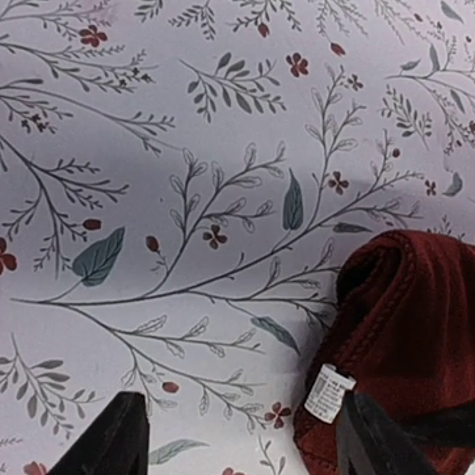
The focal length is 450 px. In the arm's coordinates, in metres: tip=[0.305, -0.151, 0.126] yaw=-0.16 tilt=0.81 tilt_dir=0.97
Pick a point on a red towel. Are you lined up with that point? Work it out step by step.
Red towel: pixel (428, 331)
Where the gripper would land if lowered straight down: (140, 356)
Offset right in the picture ≈ 0.127 m
Offset up in the picture ≈ 0.010 m
Picture right, in the arm's axes = (cos(yaw), sin(yaw)) = (cos(-0.16), sin(-0.16)) = (0.987, -0.159)
Picture up, in the arm's axes = (-sin(yaw), cos(yaw)) = (0.159, 0.987)
Move = offset right · picture right + offset up · picture up = 0.127 · (0.987, -0.159) + 0.010 · (0.159, 0.987) = (0.127, -0.010) m
Goal = tip + move = (0.305, -0.151) + (0.127, -0.010) = (0.432, -0.161) m
Length of the move = √(0.127² + (-0.010)²) = 0.127 m
Lined up (within 0.02 m)? 0.127 ≥ 0.02, so no
